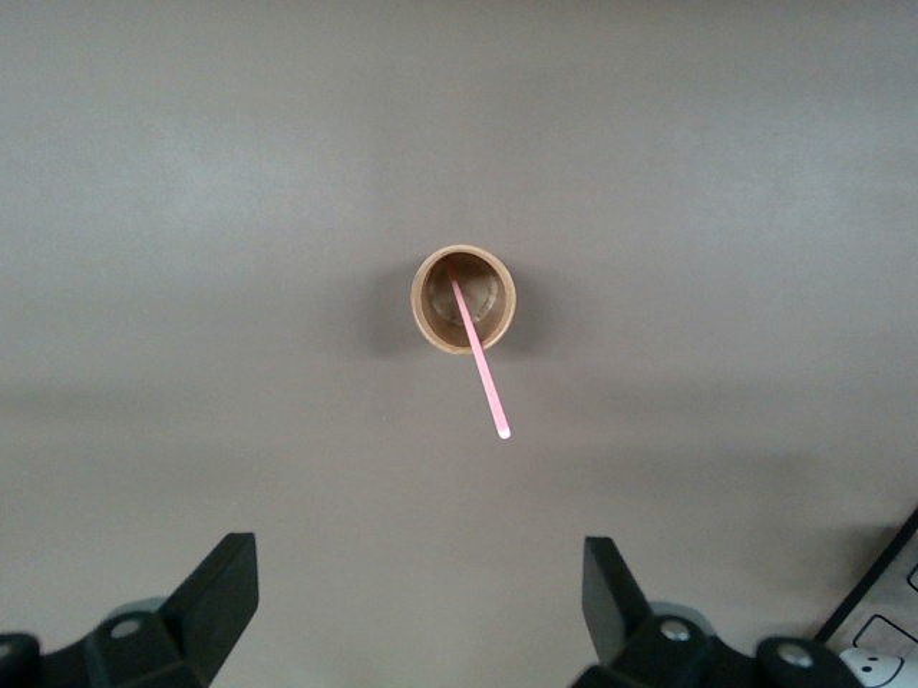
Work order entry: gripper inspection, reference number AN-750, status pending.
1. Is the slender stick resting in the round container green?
No, it is pink.
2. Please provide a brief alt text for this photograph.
Robot gripper facing a cup on a grey surface
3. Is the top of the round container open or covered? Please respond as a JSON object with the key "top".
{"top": "open"}
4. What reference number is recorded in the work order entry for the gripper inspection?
The recorded reference number is AN-750.
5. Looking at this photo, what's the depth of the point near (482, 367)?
0.390 m.
